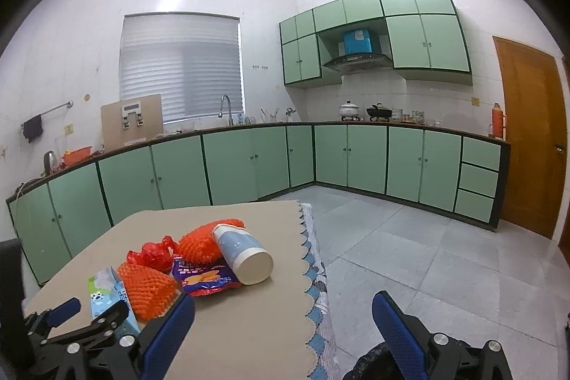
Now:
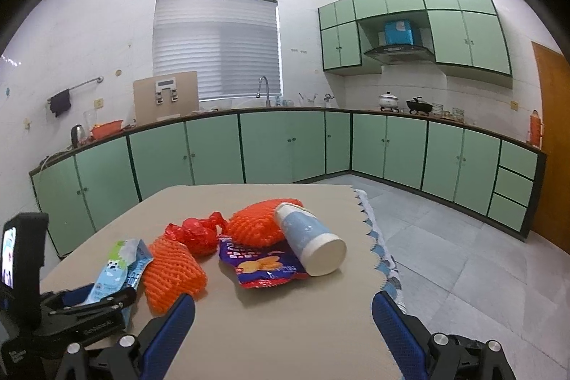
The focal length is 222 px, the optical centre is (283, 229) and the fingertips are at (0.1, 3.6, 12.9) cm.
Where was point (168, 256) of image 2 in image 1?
[136, 276]
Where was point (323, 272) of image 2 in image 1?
[254, 281]
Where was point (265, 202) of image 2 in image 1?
[210, 224]
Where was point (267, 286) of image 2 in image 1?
[205, 295]
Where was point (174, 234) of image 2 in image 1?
[134, 259]
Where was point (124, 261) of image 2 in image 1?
[104, 289]
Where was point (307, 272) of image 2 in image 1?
[240, 282]
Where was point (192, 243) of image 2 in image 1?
[153, 263]
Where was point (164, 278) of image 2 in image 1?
[143, 291]
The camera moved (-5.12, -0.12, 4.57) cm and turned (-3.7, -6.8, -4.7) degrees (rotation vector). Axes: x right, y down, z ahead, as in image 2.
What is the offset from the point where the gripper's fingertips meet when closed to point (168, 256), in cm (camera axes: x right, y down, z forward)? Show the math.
Same point in image 1: (136, 276)
Lens distortion: too large to triangulate
Depth ~ 23.5 cm
Right of the camera ~ -13.6 cm
Down from the camera ~ 3.2 cm
From the fingertips = (right, down, depth) - fingertips = (-13.6, 3.2, 23.5) - (0.1, 3.6, 12.9) = (-13.7, -0.4, 10.6) cm
Is that point where the fingertips would close? no
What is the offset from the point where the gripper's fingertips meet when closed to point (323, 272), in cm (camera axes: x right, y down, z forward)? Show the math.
Same point in image 1: (254, 281)
Lens distortion: small
With the camera's turn undone = (254, 281) rotated by (3.7, 6.8, 4.7) degrees = (277, 264)
Shift in x = 277 - 323 = -46 px
Pixels from centre = 277 - 283 = -6 px
Depth = (focal length * move right - pixels from centre * move ahead) / shift = (222 * (-5.12) - (-6) * 4.57) / (-46) = (-1136.64 - (-27.42)) / (-46) = -1109.22 / (-46) = 24.1 cm
Right of the camera = (x - centre x) * depth / focal length = (323 - 283) * 24.1 / 222 = 4.3 cm
Down from the camera = (y - centre y) * depth / focal length = (272 - 229) * 24.1 / 222 = 4.7 cm
From the fingertips = (right, down, depth) - fingertips = (4.3, 4.7, 24.1) - (0.1, 3.6, 12.9) = (4.2, 1.1, 11.2) cm
Is that point where the fingertips would close? no
